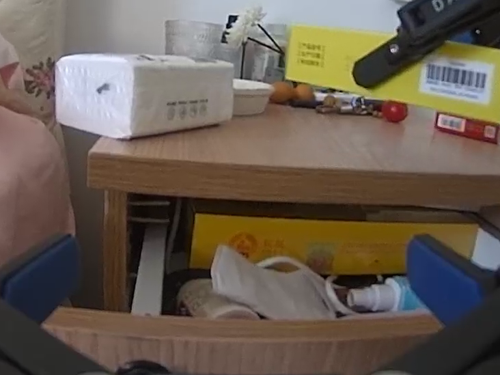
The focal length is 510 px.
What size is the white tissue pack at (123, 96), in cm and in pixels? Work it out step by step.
Real size ≈ 15.5 cm
Opposite edges: (55, 96), (233, 96)
Size in pixels = 233 - 55 = 178 px
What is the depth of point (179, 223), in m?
0.392
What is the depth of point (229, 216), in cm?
38.4
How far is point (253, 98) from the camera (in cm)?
54.0
